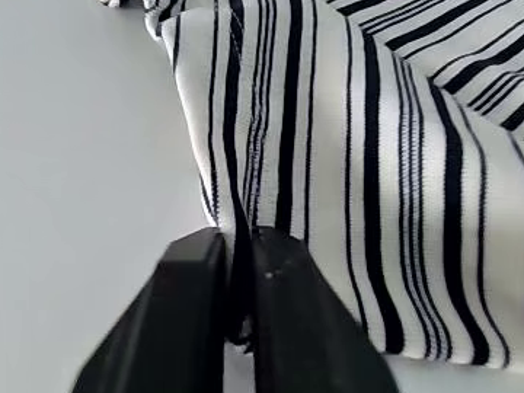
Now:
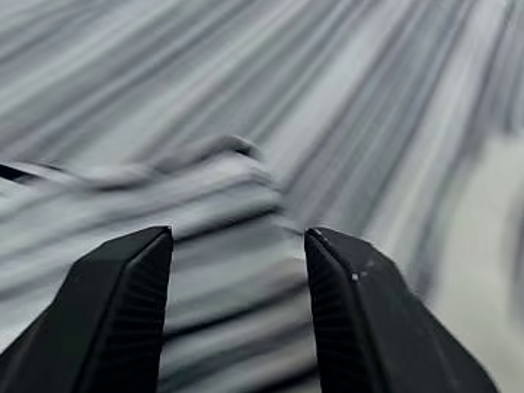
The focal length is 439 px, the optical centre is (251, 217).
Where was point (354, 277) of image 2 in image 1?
on the gripper
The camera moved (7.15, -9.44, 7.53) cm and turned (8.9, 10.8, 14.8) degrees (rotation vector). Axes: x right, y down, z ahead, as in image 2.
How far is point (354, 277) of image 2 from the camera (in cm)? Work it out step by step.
Match in image 1: it moves with the camera, so can't triangulate
Estimated depth ≈ 7.2 cm
